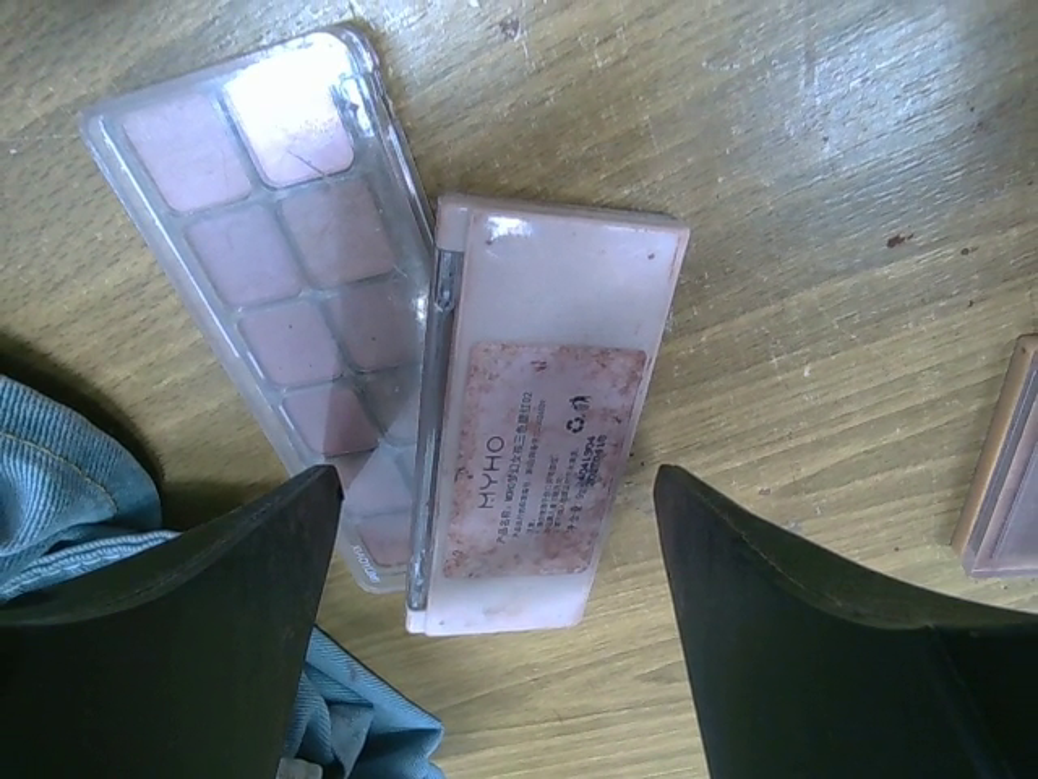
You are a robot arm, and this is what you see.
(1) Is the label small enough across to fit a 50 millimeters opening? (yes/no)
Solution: yes
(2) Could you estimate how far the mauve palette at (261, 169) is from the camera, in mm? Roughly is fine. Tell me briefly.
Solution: Roughly 117 millimeters.
